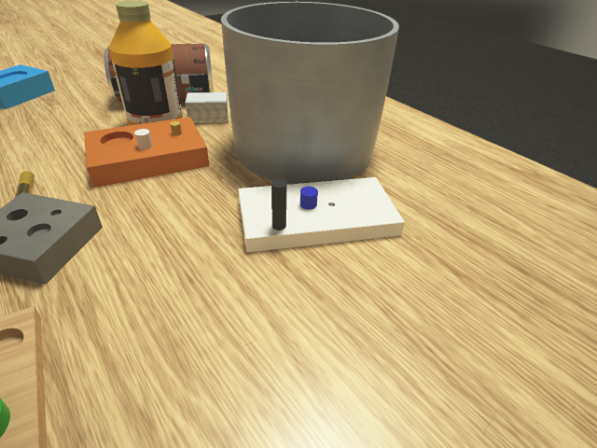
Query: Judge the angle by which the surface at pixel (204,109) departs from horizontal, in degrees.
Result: 90
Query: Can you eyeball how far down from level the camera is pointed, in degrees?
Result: 39
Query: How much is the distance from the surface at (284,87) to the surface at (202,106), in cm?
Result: 17.3
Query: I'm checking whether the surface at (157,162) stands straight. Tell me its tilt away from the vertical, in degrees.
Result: 0
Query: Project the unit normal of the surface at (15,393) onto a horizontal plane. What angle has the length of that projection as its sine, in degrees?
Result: 0
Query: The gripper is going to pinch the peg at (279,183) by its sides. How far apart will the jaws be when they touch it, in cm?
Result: 1.1
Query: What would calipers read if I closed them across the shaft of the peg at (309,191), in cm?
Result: 1.4
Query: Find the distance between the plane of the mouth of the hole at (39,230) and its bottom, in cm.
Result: 0.5
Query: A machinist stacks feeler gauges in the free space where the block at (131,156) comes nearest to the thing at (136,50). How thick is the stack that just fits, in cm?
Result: 0.9
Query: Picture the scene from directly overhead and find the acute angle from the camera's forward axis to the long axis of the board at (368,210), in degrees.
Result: 77
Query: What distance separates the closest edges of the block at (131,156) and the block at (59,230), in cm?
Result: 4.7
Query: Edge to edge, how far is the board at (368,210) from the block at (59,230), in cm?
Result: 11.0
